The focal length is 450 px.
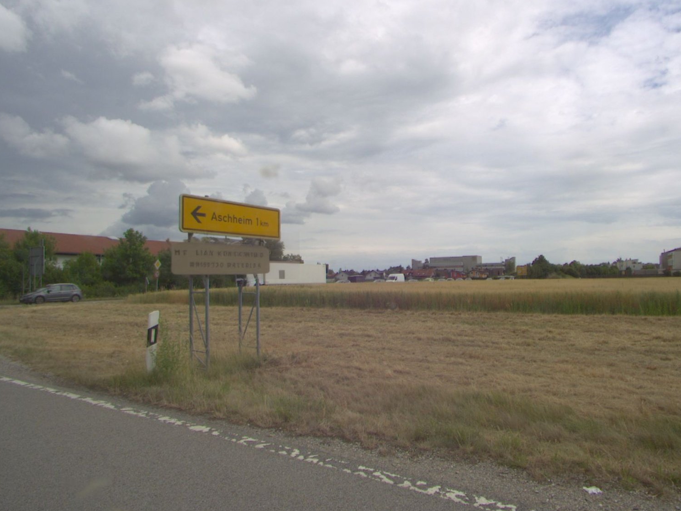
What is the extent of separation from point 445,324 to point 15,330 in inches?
525

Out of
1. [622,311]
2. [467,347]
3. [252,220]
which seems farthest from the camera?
[622,311]

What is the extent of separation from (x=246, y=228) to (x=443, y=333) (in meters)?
6.44

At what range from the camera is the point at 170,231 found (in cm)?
758

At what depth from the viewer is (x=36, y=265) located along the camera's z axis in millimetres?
43338

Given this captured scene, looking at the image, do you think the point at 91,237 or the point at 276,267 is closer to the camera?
the point at 276,267

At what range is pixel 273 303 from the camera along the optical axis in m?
25.9

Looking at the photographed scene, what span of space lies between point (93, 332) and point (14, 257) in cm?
4531

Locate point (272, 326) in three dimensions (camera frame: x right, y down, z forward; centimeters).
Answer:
(-222, 227, 1504)

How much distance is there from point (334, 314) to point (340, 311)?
4.83ft

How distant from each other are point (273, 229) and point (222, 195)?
3.65 ft

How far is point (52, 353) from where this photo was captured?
942cm

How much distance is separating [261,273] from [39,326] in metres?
11.4

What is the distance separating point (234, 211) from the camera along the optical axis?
27.1 ft

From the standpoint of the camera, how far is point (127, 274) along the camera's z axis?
57.1 meters

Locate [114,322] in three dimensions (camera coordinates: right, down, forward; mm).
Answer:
(-8314, 2368, 17328)

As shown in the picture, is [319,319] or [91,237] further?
[91,237]

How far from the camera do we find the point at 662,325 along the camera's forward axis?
13.5m

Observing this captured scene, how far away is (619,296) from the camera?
17.7m

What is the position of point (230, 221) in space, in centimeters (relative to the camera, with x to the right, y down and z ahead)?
(-194, -57, 822)

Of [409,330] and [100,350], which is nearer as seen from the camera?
[100,350]

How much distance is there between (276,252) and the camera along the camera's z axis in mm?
8968

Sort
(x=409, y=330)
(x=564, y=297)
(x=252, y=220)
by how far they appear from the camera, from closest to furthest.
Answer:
(x=252, y=220), (x=409, y=330), (x=564, y=297)
